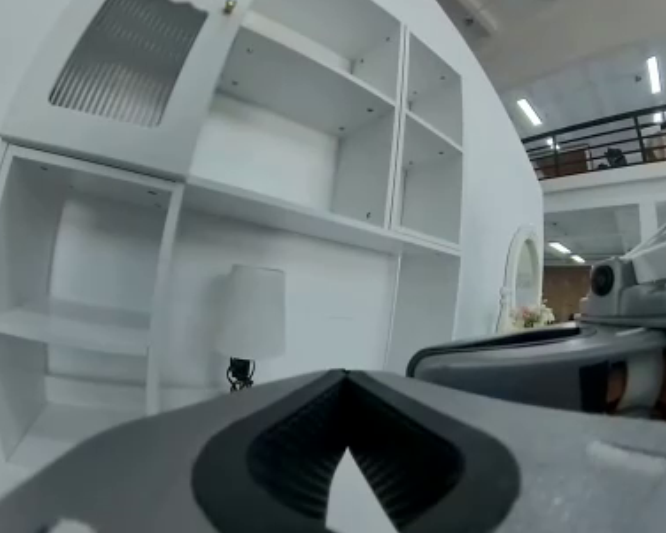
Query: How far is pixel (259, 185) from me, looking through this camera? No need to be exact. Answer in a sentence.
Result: Pixel (259, 185) sits about 650 mm away.
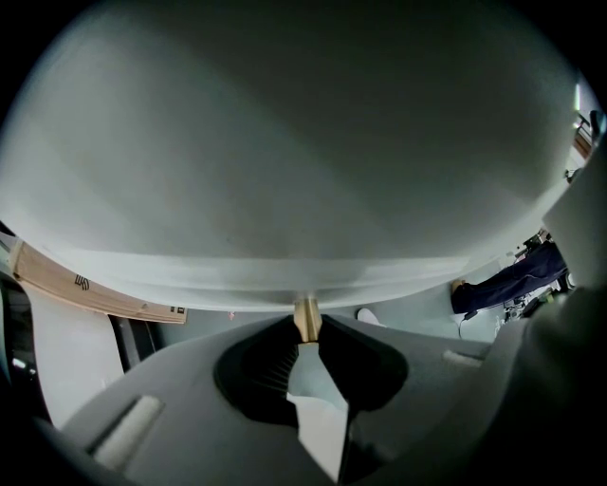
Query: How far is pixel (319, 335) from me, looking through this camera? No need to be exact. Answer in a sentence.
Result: Pixel (319, 335) sits about 91 mm away.
